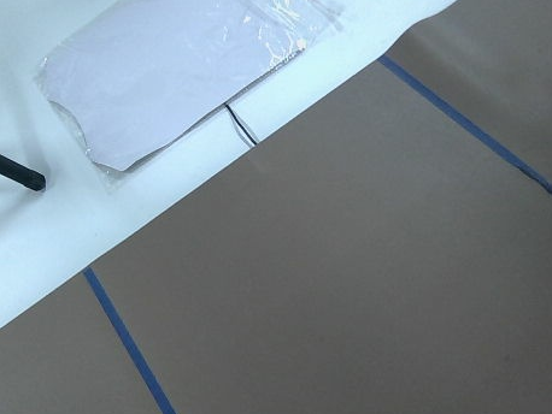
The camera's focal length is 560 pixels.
depth of point column 424, row 36
(in inches) Answer in a sentence.
Answer: Relative to the camera, point column 424, row 36 sits at a depth of 25.7 inches.
Looking at this photo, would you say point column 535, row 279 is nearer to the camera than point column 200, row 170? (Y/N)
Answer: Y
How far is point column 200, row 265 from me, looking through this camera? (in inches) Answer in a sentence.
Answer: Measured from the camera, point column 200, row 265 is 22.0 inches away.
Compute the depth of point column 504, row 252 in camera coordinates. (in inches) Answer in a sentence.
Answer: The image puts point column 504, row 252 at a depth of 20.3 inches.
Does the gap between the lens and point column 209, row 367 exceed 33 inches? (Y/N)
Answer: N
depth from camera for point column 139, row 129
(in inches) Answer in a sentence.
Answer: Measured from the camera, point column 139, row 129 is 31.2 inches away.
